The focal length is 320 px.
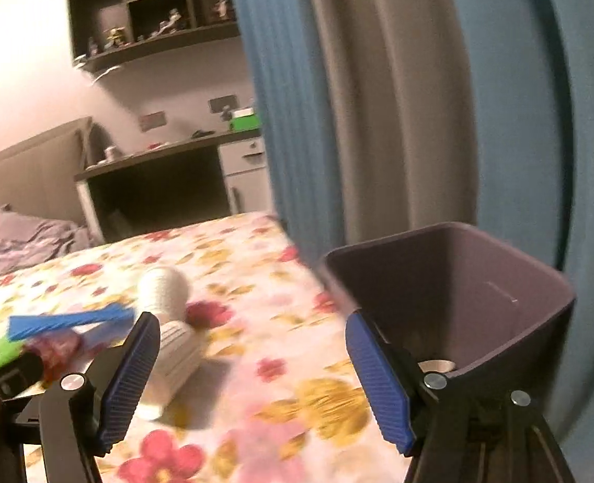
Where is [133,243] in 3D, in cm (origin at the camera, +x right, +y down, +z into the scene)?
(-37.1, 0.4, 66.9)

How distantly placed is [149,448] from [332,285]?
233 mm

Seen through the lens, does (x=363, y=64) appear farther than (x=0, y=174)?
No

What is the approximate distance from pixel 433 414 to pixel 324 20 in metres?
0.55

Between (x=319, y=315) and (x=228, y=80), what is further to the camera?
(x=228, y=80)

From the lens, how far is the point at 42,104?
148.0cm

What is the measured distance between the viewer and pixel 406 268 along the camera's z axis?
0.43 meters

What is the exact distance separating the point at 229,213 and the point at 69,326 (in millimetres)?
1319

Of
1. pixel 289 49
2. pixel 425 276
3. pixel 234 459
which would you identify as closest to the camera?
pixel 234 459

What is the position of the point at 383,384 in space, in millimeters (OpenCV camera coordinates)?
(26, 40, 84)

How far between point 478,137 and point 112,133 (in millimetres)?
2035

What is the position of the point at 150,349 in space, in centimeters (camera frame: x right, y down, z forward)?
(-4.9, 3.8, 9.8)

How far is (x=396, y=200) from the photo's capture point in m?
0.52

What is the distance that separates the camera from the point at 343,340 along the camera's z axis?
12.04 inches

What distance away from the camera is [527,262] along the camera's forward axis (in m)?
0.31

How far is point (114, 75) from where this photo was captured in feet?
5.25

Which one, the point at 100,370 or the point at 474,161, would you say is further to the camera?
the point at 474,161

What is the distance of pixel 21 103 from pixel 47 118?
258mm

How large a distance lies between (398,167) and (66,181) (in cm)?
176.3

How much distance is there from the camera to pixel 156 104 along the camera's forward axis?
1760 mm

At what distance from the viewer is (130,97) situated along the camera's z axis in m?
1.69

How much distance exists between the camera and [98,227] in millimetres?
1385

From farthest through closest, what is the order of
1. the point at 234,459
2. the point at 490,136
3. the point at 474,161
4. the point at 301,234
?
the point at 301,234
the point at 474,161
the point at 490,136
the point at 234,459
